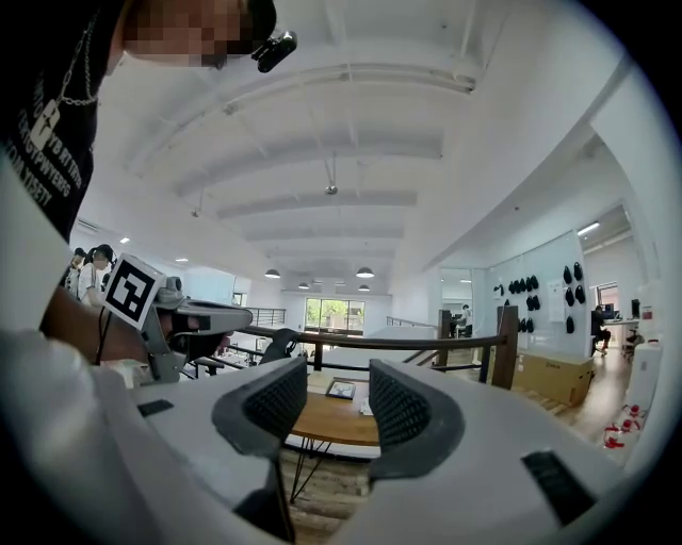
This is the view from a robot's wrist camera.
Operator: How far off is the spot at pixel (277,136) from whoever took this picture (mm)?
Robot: About 1921 mm
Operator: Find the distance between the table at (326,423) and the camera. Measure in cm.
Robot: About 54.3 cm
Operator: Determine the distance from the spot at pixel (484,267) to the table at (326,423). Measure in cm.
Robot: About 465.1 cm
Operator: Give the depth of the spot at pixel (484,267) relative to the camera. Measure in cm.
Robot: About 330.5 cm
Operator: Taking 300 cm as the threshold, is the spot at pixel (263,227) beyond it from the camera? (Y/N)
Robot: Y
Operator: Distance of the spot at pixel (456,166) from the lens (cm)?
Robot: About 156.1 cm
